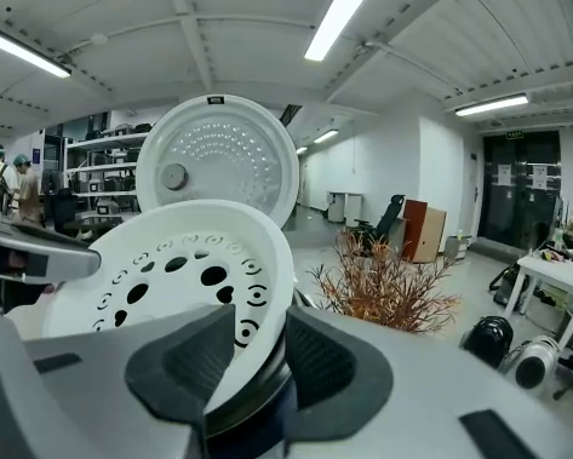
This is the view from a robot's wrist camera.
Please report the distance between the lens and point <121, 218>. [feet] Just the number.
6.7
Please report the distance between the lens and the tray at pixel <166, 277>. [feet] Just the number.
0.5
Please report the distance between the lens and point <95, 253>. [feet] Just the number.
0.4
